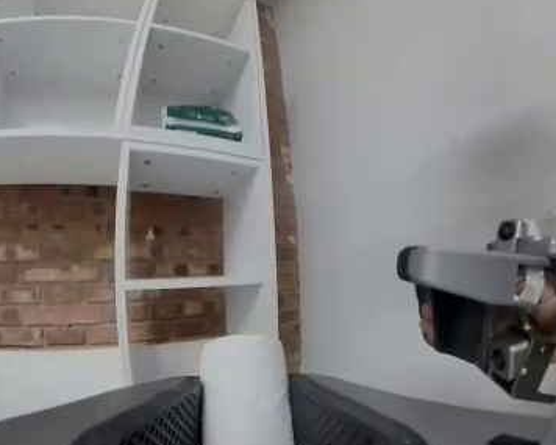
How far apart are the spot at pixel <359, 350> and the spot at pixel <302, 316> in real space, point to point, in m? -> 0.279
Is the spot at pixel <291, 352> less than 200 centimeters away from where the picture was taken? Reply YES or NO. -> YES
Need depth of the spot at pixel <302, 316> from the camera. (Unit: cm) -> 87.1
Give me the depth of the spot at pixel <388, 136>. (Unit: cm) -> 63.4
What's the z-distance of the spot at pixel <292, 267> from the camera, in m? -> 0.898
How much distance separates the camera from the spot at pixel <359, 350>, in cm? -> 64.2
